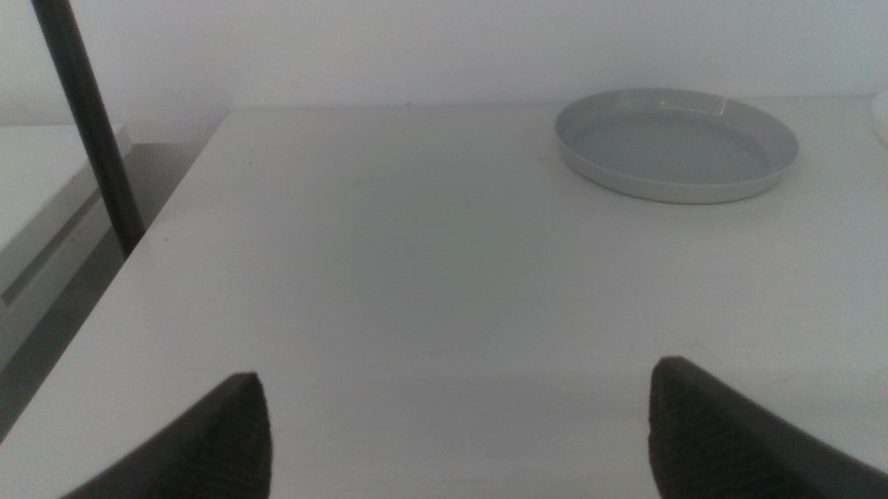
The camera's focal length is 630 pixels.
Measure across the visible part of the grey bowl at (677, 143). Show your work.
Actual size ≈ 18.5 cm
Edges: (556, 131), (794, 161)
Apparent size = √((794 − 556)² + (161 − 131)²) = 240 px
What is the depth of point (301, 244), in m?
0.426
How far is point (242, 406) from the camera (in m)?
0.103
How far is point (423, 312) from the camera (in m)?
0.362
